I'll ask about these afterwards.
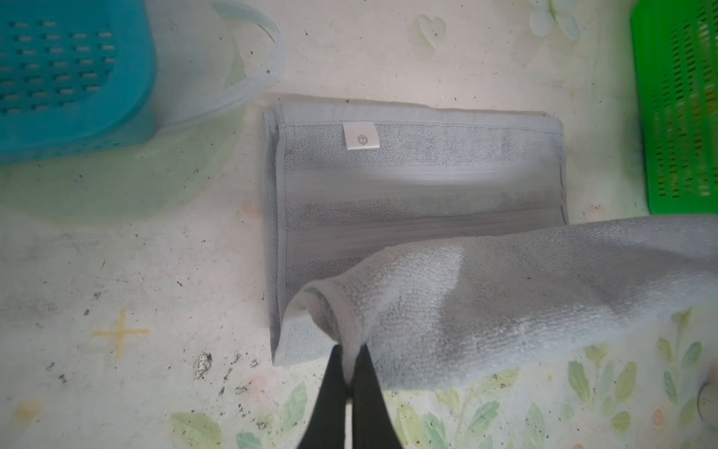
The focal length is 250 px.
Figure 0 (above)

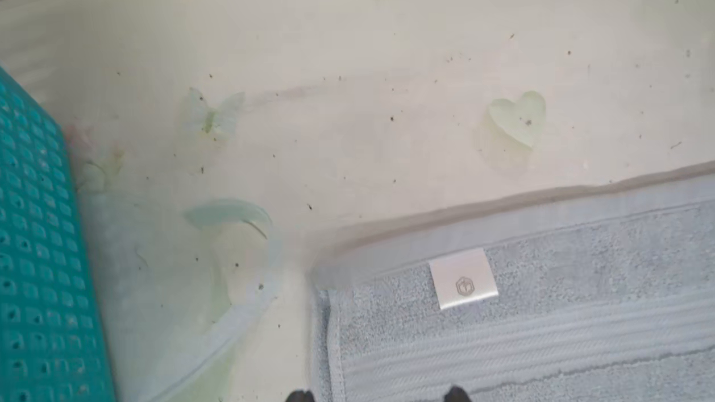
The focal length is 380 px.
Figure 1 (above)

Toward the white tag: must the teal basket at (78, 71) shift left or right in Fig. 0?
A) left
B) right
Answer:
B
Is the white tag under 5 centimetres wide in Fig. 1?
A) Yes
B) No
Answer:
A
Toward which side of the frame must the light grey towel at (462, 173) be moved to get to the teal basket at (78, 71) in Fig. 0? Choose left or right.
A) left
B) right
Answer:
A
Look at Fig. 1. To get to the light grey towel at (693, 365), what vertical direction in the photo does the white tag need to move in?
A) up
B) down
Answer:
B
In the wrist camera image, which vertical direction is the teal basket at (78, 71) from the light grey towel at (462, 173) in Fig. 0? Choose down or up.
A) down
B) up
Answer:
B
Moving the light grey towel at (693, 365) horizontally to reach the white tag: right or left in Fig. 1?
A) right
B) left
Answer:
B
